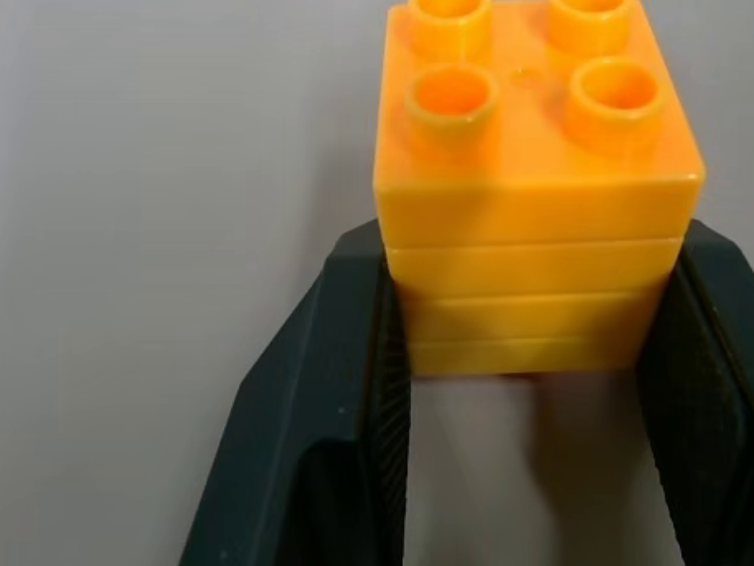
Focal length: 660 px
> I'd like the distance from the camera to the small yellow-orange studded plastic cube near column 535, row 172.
Roughly 6.5 centimetres
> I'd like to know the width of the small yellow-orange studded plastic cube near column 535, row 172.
Roughly 3.3 centimetres
